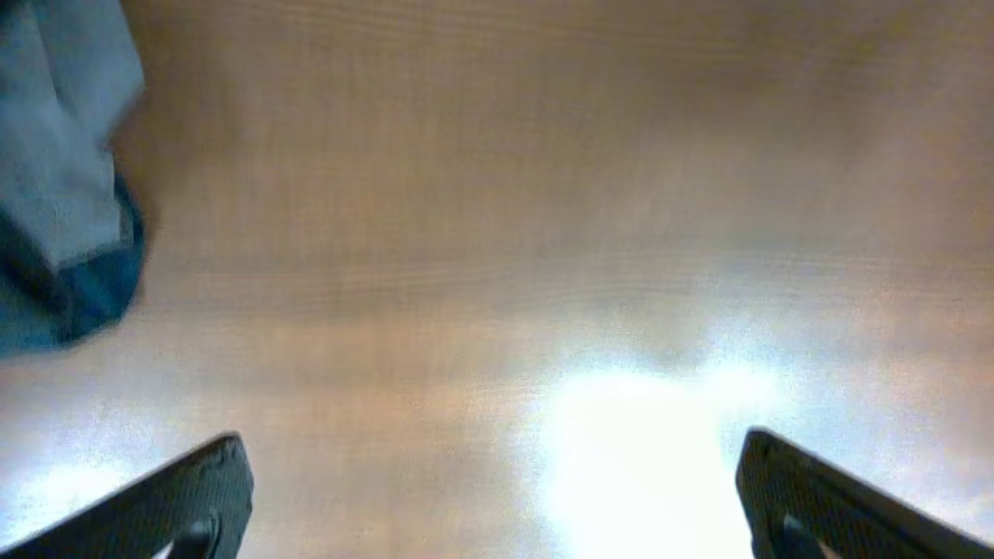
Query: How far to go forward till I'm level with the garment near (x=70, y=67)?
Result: 17.0 cm
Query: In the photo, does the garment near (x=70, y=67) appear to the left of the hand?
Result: yep
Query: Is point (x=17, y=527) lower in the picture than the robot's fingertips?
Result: yep
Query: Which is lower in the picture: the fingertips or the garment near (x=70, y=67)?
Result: the fingertips
